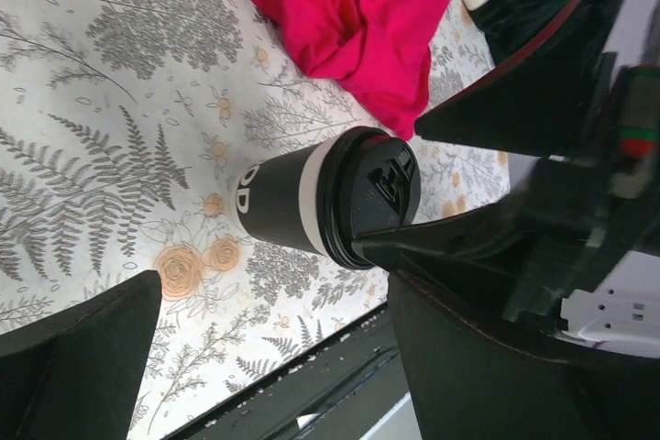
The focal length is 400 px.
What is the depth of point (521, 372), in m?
0.068
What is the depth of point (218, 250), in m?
0.311
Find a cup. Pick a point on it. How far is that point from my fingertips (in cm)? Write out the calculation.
Where the fingertips would meet: at (275, 274), depth ≈ 14.9 cm
Cup: at (332, 192), depth ≈ 21.9 cm
Forward = object depth - fingertip depth = 21.9 - 14.9 = 7.0 cm
Right of the fingertips ≈ 3.0 cm
Down from the fingertips ≈ -3.7 cm
Total distance = sqrt(forward^2 + right^2 + down^2) = sqrt(7.0^2 + 3.0^2 + (-3.7)^2) = 8.5 cm
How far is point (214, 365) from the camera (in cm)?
31.0
